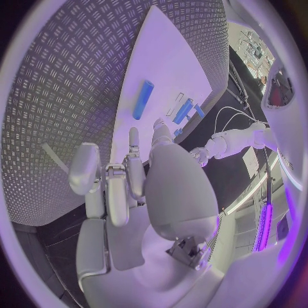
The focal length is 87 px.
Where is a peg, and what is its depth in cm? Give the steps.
Position in the image: (143, 99)
Edges: (134, 117), (149, 82)
Apparent span = sqrt((149 - 134)**2 + (117 - 82)**2) = 38 px
Real span ~ 4.9 cm
Distance from the camera = focal length * real span / apparent span = 87 * 4.9 / 38 = 11.2 cm
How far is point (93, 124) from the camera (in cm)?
10.6
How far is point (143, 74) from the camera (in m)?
0.093
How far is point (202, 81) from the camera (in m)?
0.186
